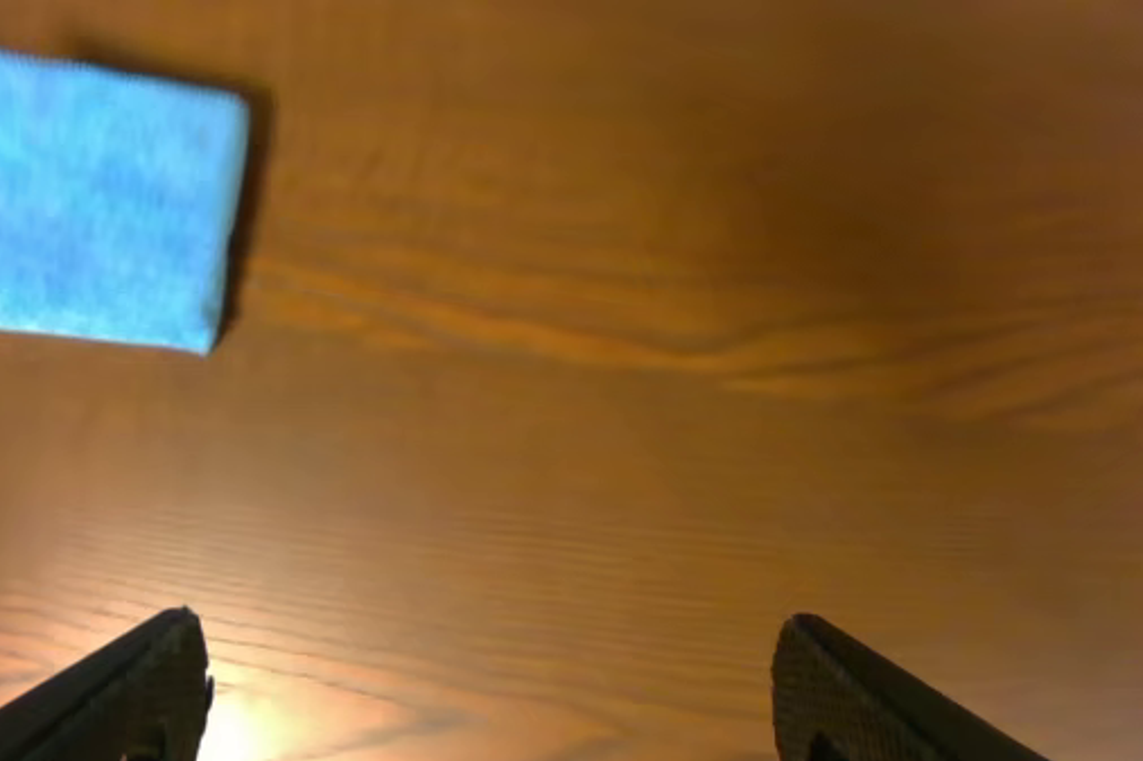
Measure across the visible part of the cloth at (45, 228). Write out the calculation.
Real size ≈ 12.4 cm
Edges: (31, 330), (69, 64)
Size in pixels = √((69 − 31)² + (330 − 64)²) = 269 px
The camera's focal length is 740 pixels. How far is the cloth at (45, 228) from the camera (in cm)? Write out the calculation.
Distance = focal length × real size ÷ size in pixels = 740 × 12.4 ÷ 269 = 34.1 cm
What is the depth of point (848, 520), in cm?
37.5
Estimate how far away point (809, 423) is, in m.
0.378
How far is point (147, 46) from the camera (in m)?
0.383
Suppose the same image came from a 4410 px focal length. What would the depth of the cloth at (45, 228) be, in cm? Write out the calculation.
Distance = focal length × real size ÷ size in pixels = 4410 × 12.4 ÷ 269 = 203.3 cm
